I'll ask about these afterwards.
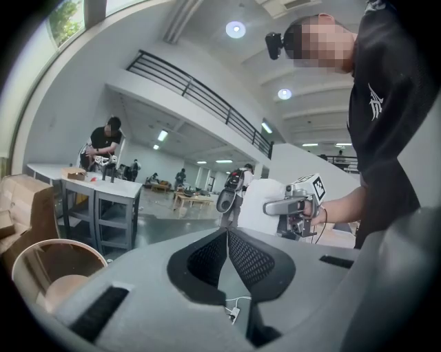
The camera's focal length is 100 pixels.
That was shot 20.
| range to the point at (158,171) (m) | 5.85 |
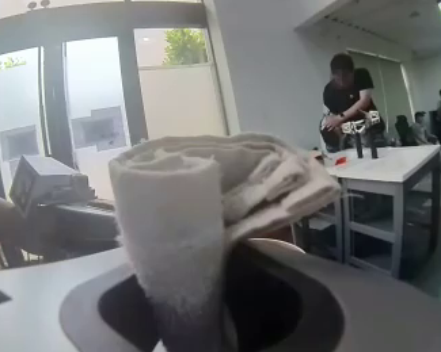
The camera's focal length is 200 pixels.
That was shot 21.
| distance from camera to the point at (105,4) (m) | 1.52 |
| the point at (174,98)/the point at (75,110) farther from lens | point at (174,98) |
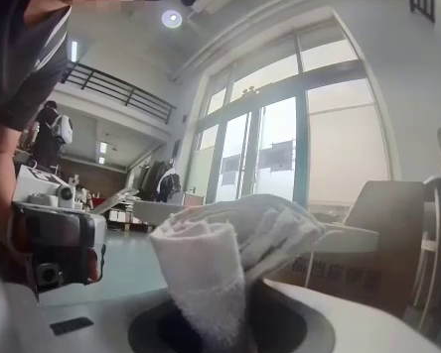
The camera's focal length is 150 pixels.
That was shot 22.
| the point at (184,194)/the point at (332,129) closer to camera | point at (332,129) |
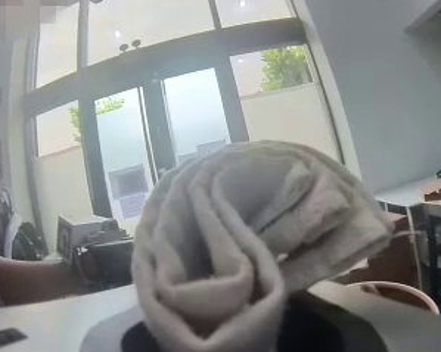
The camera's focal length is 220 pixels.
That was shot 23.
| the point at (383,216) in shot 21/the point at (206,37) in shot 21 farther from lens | point at (206,37) in shot 21 |
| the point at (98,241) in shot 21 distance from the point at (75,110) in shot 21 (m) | 2.08 |
